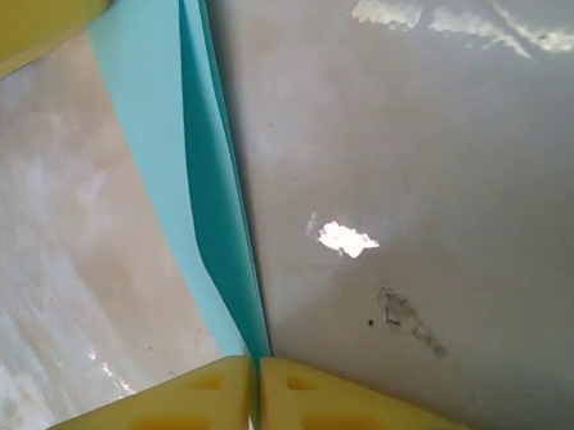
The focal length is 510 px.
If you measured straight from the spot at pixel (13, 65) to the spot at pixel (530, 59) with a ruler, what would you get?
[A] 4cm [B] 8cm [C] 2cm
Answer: [B]
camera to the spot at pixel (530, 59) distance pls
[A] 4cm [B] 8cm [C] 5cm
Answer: [C]
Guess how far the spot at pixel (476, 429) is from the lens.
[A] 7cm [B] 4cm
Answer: [A]
